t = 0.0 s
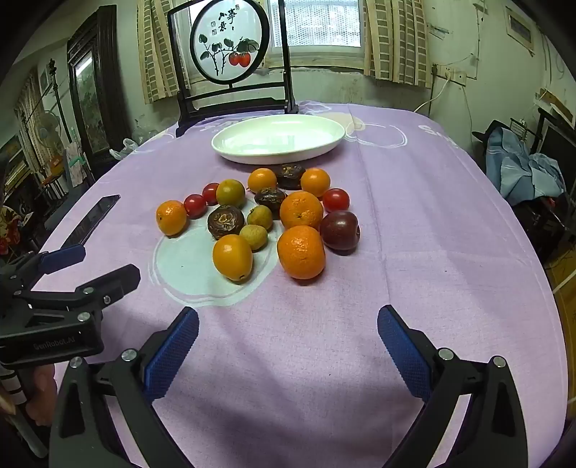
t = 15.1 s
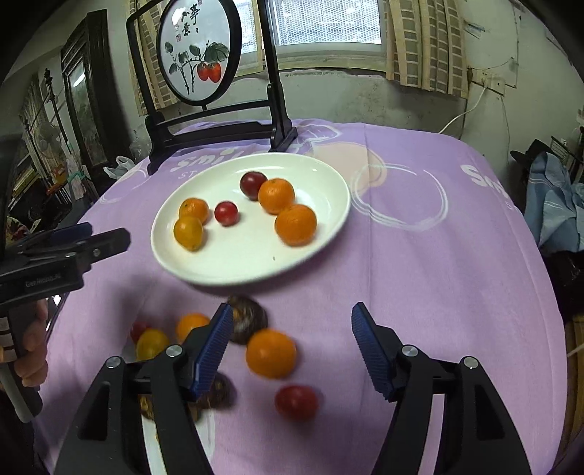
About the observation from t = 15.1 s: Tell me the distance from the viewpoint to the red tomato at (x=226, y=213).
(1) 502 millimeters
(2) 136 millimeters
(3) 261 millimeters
(3) 261 millimeters
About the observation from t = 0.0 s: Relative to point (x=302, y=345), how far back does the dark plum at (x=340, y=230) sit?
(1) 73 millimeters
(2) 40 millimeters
(2) 40 millimeters
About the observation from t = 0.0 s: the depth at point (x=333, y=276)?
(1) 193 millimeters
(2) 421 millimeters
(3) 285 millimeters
(1) 193 millimeters
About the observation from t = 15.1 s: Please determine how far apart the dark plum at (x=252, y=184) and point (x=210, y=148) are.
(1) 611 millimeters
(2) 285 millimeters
(2) 285 millimeters
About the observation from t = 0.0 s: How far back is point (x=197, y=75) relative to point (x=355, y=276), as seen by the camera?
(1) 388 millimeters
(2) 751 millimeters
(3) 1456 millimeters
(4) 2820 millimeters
(2) 751 millimeters
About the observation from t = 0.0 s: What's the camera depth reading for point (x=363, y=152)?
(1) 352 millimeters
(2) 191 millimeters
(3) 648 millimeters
(1) 352 millimeters
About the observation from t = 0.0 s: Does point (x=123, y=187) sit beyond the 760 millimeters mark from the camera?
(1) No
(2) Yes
(1) No
